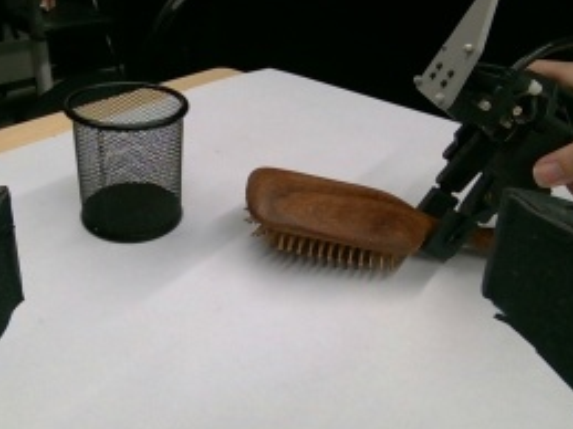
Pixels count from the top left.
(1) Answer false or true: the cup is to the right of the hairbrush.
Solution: false
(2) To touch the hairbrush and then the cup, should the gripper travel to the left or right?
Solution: left
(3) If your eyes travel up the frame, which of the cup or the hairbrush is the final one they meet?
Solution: the cup
